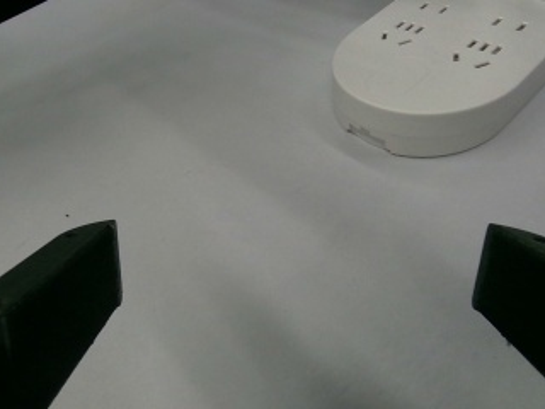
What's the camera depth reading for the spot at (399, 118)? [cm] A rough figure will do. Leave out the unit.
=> 18
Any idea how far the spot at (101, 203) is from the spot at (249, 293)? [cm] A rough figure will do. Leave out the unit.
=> 12
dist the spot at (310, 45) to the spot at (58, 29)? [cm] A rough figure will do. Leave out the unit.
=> 30
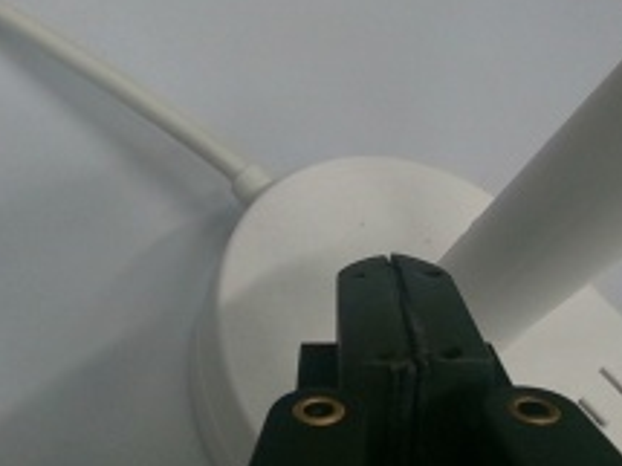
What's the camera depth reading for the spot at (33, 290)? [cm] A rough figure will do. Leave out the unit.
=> 14
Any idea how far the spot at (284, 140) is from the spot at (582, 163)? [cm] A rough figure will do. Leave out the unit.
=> 12
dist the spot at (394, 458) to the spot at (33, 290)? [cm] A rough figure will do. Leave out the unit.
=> 10
